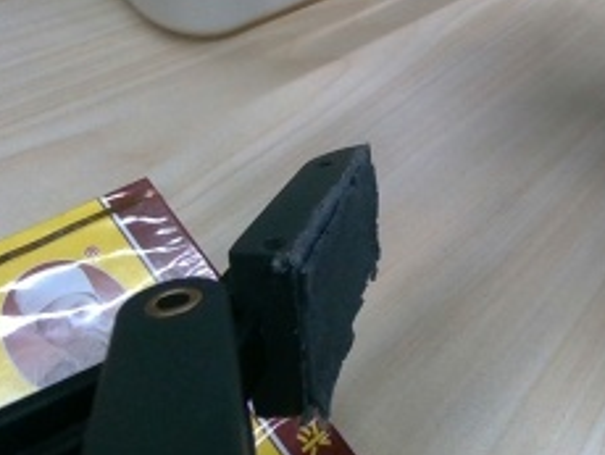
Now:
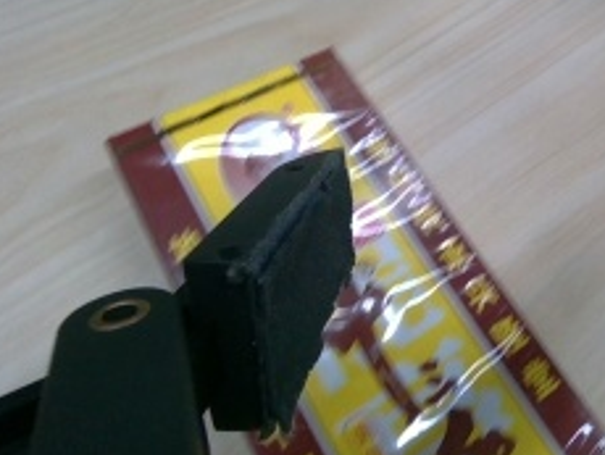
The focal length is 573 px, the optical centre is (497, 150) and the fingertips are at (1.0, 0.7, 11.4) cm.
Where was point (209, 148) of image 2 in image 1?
out of view
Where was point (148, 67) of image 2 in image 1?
out of view
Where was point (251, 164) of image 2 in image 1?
[41, 327]
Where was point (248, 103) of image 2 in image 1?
[40, 250]
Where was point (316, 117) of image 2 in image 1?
[125, 258]
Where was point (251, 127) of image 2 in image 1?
[42, 278]
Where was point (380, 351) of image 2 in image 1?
out of view
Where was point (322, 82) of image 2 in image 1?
[133, 215]
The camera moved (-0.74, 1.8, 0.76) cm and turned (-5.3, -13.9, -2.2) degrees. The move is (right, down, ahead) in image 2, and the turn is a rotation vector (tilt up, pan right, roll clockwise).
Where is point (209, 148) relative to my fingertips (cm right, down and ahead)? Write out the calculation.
In image 1: out of view, so can't triangulate
Estimated depth ≈ 13.6 cm
Right of the camera = (x − centre x) × depth / focal length = (209 − 497) × 13.6 / 573 = -6.8 cm
Down from the camera = (y − centre y) × depth / focal length = (148 − 150) × 13.6 / 573 = 0.0 cm
Offset = (right, down, depth) − fingertips = (-6.8, 0.0, 13.6) − (1.0, 0.7, 11.4) = (-7.8, -0.7, 2.2) cm
Between the fingers? no
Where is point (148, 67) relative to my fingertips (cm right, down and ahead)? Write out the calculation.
In image 1: out of view, so can't triangulate
Estimated depth ≈ 17.2 cm
Right of the camera = (x − centre x) × depth / focal length = (148 − 497) × 17.2 / 573 = -10.5 cm
Down from the camera = (y − centre y) × depth / focal length = (67 − 150) × 17.2 / 573 = -2.5 cm
Offset = (right, down, depth) − fingertips = (-10.5, -2.5, 17.2) − (1.0, 0.7, 11.4) = (-11.5, -3.2, 5.8) cm
Between the fingers? no
